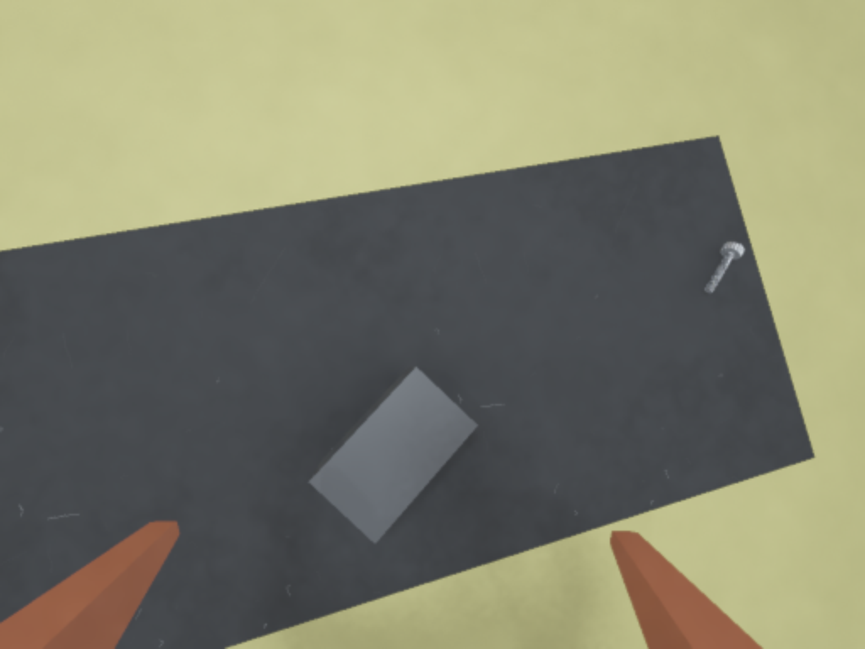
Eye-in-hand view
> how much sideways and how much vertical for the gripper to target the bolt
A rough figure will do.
Right 202 millimetres / up 38 millimetres.
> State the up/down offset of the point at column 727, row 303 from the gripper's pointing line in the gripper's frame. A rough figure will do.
Up 7 millimetres.
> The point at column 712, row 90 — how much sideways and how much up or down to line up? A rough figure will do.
Right 205 millimetres / up 145 millimetres.
